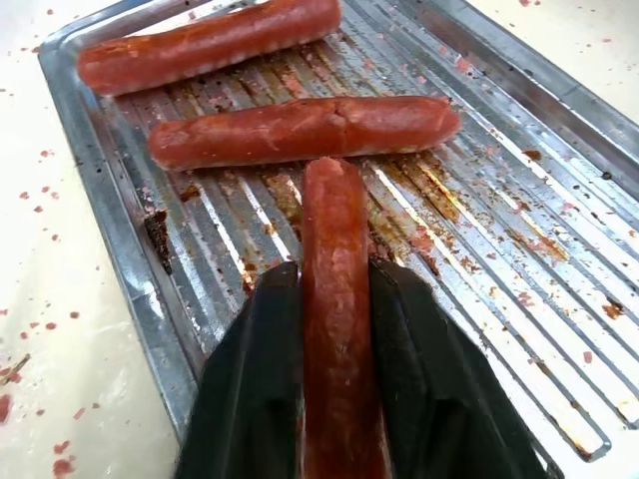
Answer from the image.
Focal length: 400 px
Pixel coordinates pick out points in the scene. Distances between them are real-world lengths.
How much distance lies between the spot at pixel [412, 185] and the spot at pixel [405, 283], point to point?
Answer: The distance is about 5.6 centimetres.
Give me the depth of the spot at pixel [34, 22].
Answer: 19.7 centimetres or so.
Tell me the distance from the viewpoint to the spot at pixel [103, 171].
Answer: The camera is 13.5 centimetres from the spot at pixel [103, 171].
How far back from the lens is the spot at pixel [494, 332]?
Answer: About 10.4 centimetres from the camera.
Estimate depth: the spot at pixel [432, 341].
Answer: I'd say 6.4 centimetres.
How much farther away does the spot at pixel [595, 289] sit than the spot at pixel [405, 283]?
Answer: by 2.7 centimetres
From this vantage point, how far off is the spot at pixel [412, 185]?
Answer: Approximately 12.6 centimetres.
